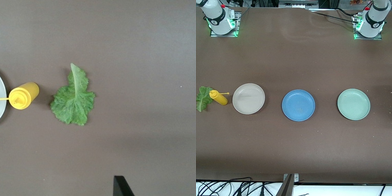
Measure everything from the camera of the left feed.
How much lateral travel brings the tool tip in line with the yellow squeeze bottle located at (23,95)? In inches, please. left: 3.3 in
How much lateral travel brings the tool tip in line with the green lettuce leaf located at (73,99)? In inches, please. right: 0.9 in
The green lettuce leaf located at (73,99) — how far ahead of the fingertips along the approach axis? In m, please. 0.387 m
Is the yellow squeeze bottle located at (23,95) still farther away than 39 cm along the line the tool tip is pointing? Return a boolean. false
